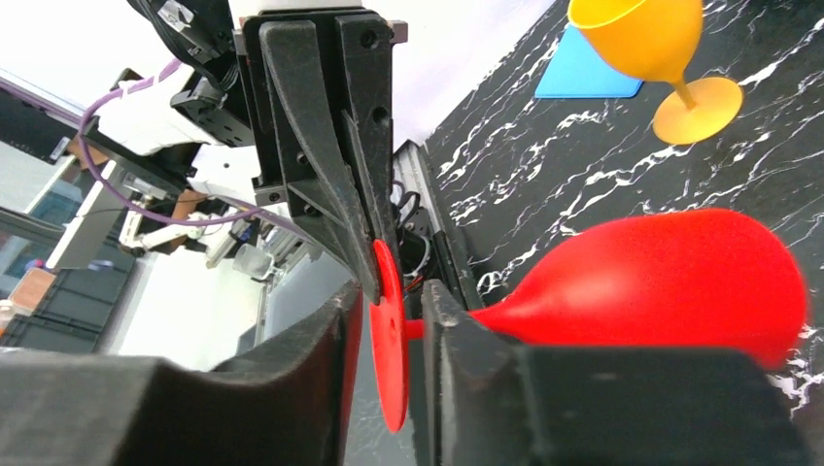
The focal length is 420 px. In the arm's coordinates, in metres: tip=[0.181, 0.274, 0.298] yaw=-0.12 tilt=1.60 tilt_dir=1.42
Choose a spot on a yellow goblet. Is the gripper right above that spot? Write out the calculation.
Yellow goblet: pixel (642, 33)
Where the gripper would land: (692, 444)
Gap right in the image: about 0.120 m, after correcting for the viewing angle (in raw pixels, the point is left of the landing spot)
Gap up in the image: about 0.231 m
Image right, in the arm's axes = (cos(yaw), sin(yaw)) = (cos(-0.12), sin(-0.12)) = (0.993, -0.120)
Image up, in the arm's axes = (-sin(yaw), cos(yaw)) = (0.120, 0.993)
Move = gap right * image right + gap up * image up = 0.120 * (0.993, -0.120) + 0.231 * (0.120, 0.993) = (0.147, 0.215) m
Goal = tip + move = (0.181, 0.274) + (0.147, 0.215) = (0.328, 0.489) m
Length of the move = sqrt(0.147^2 + 0.215^2) = 0.260 m
Lined up (within 0.02 m)? 0.260 >= 0.02, so no
